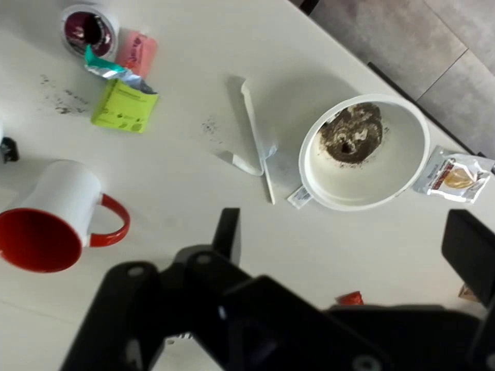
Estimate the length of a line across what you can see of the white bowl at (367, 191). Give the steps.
Physical size: about 15.2 cm
Edges: (304, 187), (421, 117)
Apparent size = sqrt((421 - 304)^2 + (187 - 117)^2) = 136 px
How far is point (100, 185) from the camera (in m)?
0.486
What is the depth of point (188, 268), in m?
0.111
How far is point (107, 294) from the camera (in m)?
0.097
